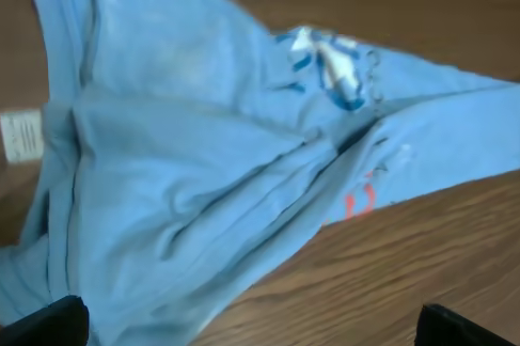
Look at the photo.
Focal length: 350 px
(1) If the robot kept only the right half of the image, would the part of the T-shirt at pixel column 177, row 192 still be visible?
(1) yes
(2) no
Solution: (2) no
(2) To get the T-shirt at pixel column 177, row 192 out of the picture by the shortest sideways route, do I slide it left or right?
(1) left
(2) right
Solution: (1) left
